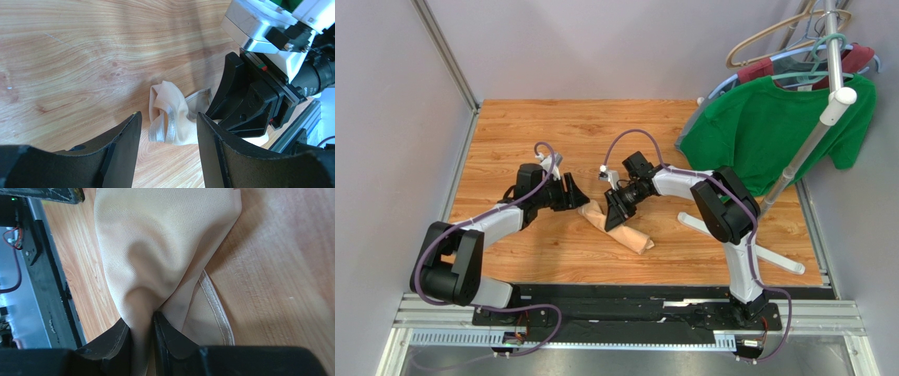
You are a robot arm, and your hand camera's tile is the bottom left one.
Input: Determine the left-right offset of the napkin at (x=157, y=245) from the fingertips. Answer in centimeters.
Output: right 0.7 cm
